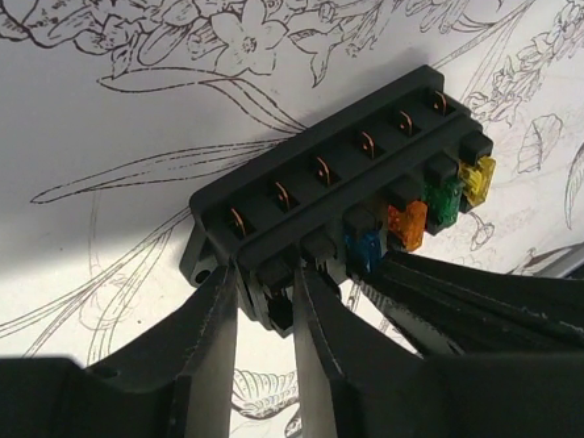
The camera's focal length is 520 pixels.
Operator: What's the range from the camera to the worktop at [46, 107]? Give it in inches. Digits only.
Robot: 4
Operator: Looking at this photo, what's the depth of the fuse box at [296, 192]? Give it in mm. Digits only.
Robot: 151
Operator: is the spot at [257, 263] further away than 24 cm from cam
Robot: Nope
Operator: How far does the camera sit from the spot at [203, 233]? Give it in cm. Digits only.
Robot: 15
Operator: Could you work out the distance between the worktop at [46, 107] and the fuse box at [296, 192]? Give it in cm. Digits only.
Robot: 7
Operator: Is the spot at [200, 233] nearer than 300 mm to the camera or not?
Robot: Yep
